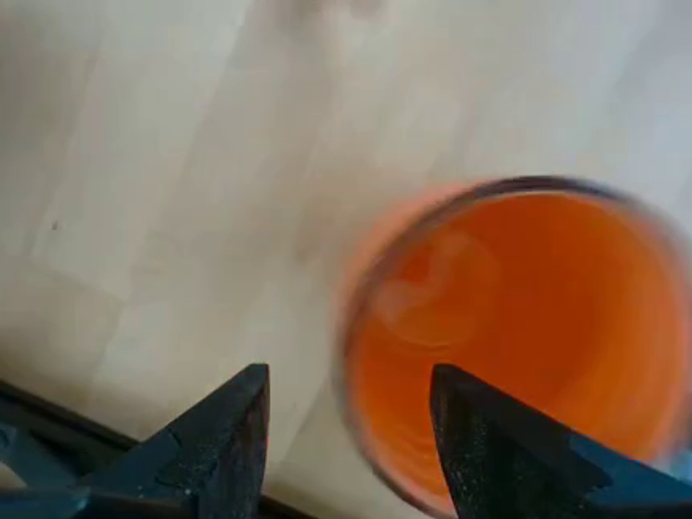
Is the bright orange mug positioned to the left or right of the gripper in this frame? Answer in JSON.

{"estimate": "right"}

